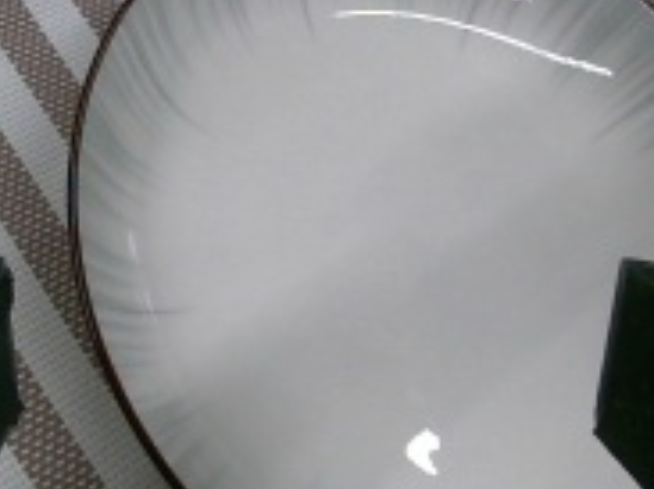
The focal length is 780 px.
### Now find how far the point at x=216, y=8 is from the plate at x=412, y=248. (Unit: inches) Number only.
3.0

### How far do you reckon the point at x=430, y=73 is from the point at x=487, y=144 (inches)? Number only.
1.0

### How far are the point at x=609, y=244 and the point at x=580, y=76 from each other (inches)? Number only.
1.9

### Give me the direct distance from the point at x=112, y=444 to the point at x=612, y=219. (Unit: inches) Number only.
5.9

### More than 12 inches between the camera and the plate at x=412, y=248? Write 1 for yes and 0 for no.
0

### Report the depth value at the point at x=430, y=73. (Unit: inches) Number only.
8.6

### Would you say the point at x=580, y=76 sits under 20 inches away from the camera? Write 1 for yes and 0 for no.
1

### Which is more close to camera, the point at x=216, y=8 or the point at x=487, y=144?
point at x=216, y=8

